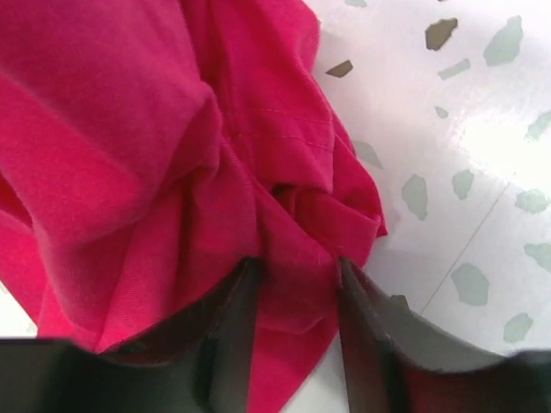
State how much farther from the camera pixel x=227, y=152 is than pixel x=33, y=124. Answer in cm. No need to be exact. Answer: About 3 cm.
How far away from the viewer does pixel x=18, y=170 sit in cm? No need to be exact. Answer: That's 11 cm.
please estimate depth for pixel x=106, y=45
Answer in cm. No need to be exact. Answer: Somewhere near 11 cm.
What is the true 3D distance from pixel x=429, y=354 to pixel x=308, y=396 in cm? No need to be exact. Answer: Roughly 11 cm in a straight line.
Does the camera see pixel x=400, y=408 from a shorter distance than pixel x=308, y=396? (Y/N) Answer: Y
